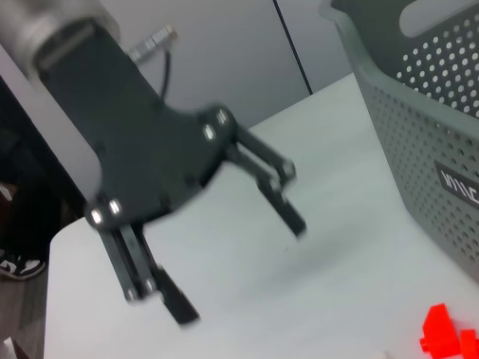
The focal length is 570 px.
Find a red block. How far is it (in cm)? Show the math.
Location: (439, 340)
Endpoints: (428, 310), (444, 357)
Span in the image = √((444 − 428)² + (357 − 310)²) = 50 px
True span ≈ 3.1 cm
Distance = focal length × true span ÷ span in the image = 570 × 3.1 ÷ 50 = 35.3 cm
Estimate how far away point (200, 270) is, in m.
0.56
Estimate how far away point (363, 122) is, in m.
0.67
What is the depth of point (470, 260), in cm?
38.0
